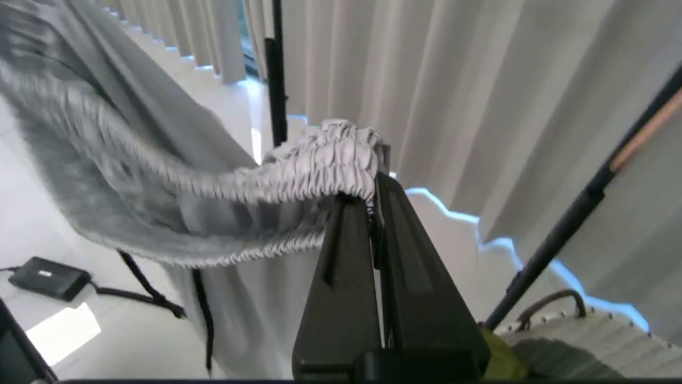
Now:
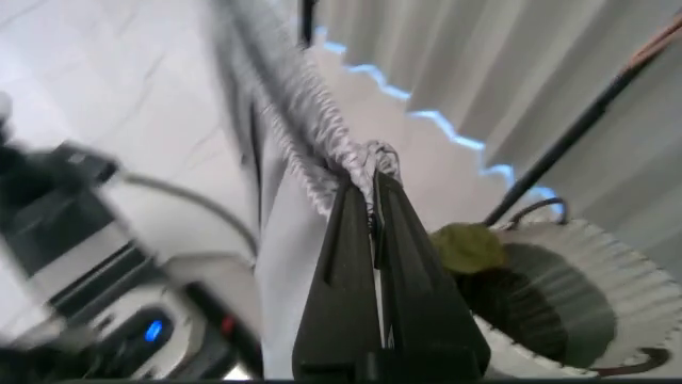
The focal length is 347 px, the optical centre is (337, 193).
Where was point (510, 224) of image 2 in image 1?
[520, 324]
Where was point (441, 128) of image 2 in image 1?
[433, 202]
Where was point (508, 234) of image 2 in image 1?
[520, 333]
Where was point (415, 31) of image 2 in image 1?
[393, 113]
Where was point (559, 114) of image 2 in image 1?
[552, 183]
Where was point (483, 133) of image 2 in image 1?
[476, 206]
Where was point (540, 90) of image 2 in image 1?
[527, 161]
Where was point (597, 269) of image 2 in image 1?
[635, 367]
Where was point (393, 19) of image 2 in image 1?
[371, 103]
